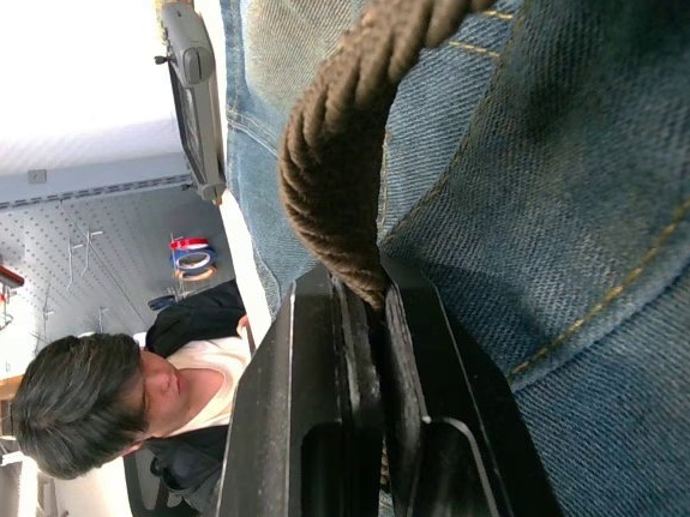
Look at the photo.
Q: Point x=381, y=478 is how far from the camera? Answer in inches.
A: 2.7 inches.
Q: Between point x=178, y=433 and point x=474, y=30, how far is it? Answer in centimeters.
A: 94.3 centimeters.
